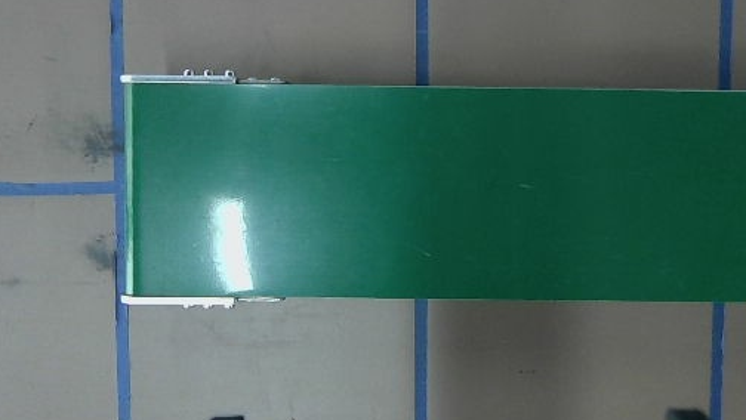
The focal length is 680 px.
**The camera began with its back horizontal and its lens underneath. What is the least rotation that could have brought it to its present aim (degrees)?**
5

